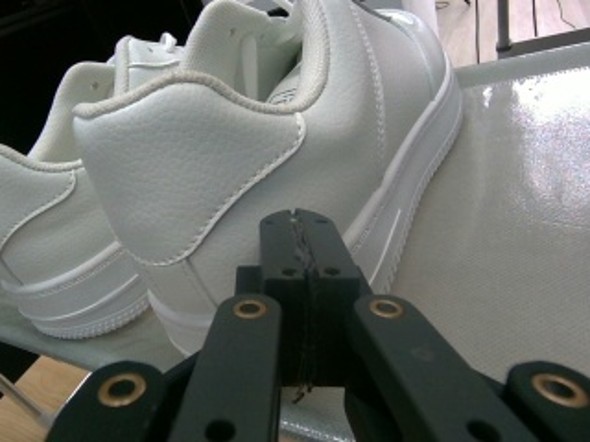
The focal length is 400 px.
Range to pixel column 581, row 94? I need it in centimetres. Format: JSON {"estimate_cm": 22.0}
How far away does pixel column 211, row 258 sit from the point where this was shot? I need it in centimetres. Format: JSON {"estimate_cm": 10.4}
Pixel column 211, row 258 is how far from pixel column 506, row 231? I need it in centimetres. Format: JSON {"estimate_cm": 12.0}
